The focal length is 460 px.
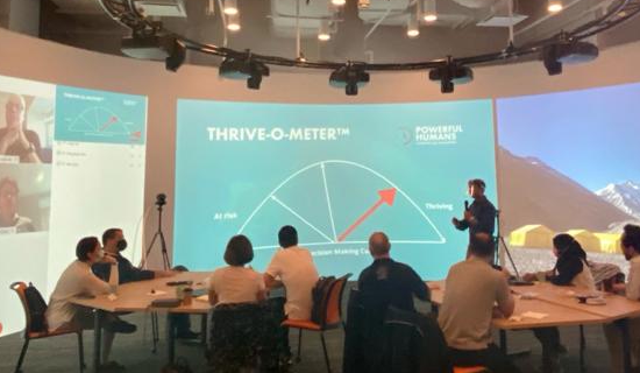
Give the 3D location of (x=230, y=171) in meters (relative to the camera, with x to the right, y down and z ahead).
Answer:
(-1.42, -0.21, 7.35)

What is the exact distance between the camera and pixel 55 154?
5955 mm

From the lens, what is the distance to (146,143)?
6.81 metres

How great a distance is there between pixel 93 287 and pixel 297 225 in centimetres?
404

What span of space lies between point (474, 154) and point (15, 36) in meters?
6.73

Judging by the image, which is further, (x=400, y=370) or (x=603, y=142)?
(x=603, y=142)

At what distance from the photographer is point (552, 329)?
144 inches

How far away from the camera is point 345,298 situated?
768 cm

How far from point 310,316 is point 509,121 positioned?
518cm

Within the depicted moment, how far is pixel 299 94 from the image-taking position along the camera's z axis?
775 centimetres

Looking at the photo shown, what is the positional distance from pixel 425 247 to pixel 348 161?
1941 mm

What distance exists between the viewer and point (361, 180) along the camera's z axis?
308 inches

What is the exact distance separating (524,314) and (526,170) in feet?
15.7

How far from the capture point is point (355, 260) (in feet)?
25.3

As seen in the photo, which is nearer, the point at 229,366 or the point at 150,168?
the point at 229,366

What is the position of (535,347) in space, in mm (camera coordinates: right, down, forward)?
(2442, 1842, 5203)

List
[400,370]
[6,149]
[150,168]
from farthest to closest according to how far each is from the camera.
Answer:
1. [150,168]
2. [6,149]
3. [400,370]

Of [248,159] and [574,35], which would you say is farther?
[248,159]

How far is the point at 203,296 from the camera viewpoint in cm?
395

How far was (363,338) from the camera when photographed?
3669 mm

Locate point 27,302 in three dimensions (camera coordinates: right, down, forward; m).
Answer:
(-2.53, 1.01, 3.87)

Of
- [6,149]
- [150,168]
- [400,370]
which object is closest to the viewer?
[400,370]

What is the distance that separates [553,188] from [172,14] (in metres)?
6.58
